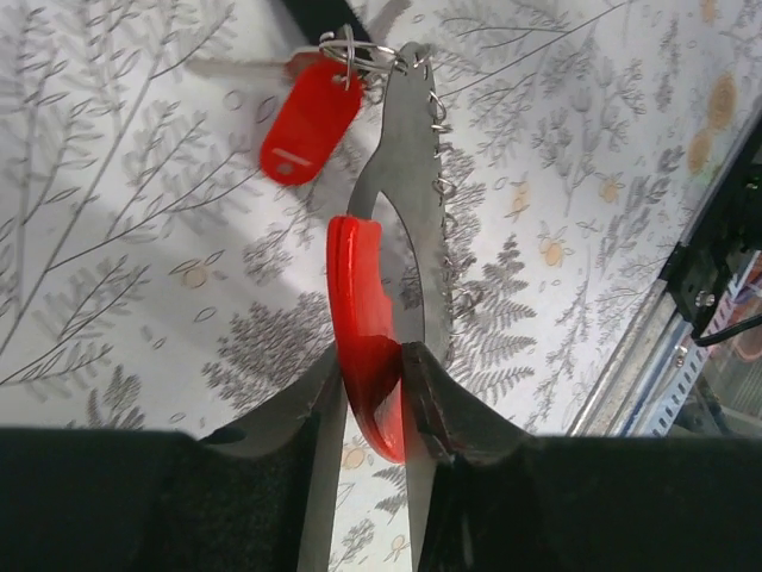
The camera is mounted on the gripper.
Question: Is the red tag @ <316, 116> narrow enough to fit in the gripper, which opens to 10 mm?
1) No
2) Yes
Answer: 1

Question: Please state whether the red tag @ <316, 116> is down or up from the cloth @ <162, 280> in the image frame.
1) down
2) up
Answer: 2

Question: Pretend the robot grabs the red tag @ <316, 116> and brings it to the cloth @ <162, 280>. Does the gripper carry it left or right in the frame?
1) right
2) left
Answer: 2

